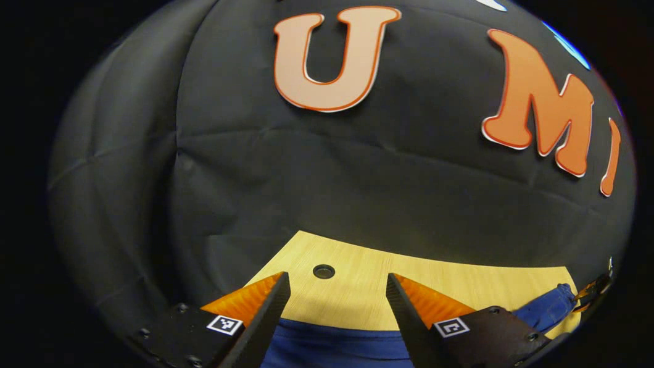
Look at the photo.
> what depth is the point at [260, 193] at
588 mm
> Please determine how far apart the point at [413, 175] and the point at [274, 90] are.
409 mm
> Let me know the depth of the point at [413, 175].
421 mm
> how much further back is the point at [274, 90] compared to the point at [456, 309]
360 mm
